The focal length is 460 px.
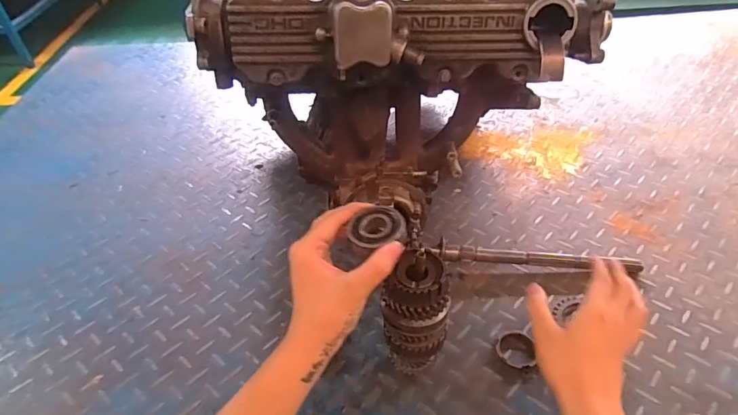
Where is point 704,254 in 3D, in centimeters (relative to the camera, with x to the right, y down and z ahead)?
(47.6, 6.7, 64.9)

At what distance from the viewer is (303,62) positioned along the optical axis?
49.3 cm

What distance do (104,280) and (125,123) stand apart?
1.482 ft

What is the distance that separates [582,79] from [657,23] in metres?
0.381

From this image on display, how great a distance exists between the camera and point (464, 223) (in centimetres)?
72.1

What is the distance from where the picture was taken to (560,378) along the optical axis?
15.79 inches

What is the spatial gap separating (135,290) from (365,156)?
37.7 cm

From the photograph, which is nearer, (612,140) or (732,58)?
(612,140)

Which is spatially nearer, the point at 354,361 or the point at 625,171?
the point at 354,361

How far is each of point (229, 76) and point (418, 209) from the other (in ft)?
0.959

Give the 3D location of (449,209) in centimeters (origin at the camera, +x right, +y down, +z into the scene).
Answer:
(13.0, 0.4, 74.1)

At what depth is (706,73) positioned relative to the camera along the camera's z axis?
102.3cm

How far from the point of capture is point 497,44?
49.6 centimetres

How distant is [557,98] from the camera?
0.975 meters

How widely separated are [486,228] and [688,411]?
33.2 cm

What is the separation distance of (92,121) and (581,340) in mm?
1034

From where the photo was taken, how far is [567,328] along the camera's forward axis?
416 mm

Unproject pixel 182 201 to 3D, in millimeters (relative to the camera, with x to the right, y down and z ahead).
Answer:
(-320, -11, 786)

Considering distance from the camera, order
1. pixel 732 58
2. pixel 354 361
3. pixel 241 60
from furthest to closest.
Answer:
pixel 732 58, pixel 354 361, pixel 241 60

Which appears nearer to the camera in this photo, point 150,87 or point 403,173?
point 403,173

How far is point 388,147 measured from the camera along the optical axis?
683 mm

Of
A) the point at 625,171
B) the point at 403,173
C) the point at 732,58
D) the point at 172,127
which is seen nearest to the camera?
the point at 403,173

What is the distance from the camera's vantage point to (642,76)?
3.405 feet
